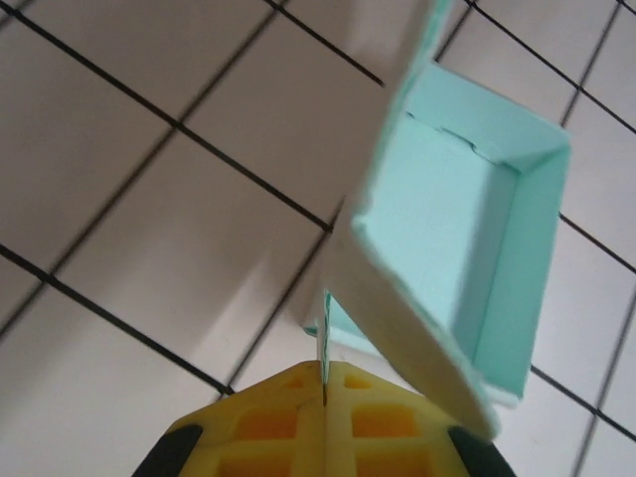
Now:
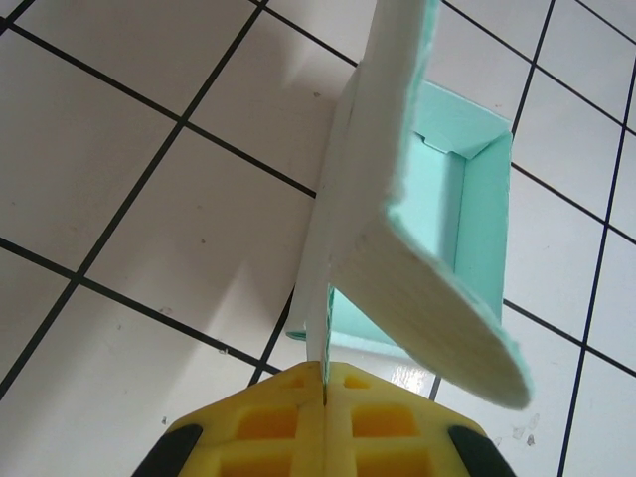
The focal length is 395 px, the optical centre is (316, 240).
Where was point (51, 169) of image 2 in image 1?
[207, 276]
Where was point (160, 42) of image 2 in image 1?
[312, 143]
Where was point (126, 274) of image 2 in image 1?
hidden
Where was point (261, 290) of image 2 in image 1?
hidden
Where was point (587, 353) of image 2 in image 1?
out of view
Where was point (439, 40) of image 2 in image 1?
[582, 140]
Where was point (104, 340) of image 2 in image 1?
hidden
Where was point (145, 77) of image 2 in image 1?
[297, 180]
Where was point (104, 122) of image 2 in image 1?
[257, 228]
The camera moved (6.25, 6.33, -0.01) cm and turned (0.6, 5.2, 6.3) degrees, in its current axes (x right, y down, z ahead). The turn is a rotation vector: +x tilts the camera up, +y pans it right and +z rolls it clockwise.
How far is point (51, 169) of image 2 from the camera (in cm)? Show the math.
Match in image 1: (207, 276)
Lens distortion: small
Corrected for the turn = (207, 276) rotated by (-0.6, -5.2, -6.3) degrees = (172, 295)
Disparity in y = 295 - 169 = 126 px
Pixels from centre = 295 - 240 = 55 px
Depth = (focal length × move down - pixels from centre × move ahead) / disparity = (395 × 6.33 - 55 × (-0.01)) / 126 = (2500.35 - (-0.55)) / 126 = 2500.9 / 126 = 19.8 cm
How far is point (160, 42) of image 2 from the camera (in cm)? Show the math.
Match in image 1: (312, 143)
Lens distortion: small
Corrected for the turn = (312, 143) rotated by (-0.6, -5.2, -6.3) degrees = (266, 150)
Disparity in y = 150 - 42 = 108 px
Pixels from centre = 150 - 240 = -90 px
Depth = (focal length × move down - pixels from centre × move ahead) / disparity = (395 × 6.33 - (-90) × (-0.01)) / 108 = (2500.35 - 0.9) / 108 = 2499.45 / 108 = 23.1 cm
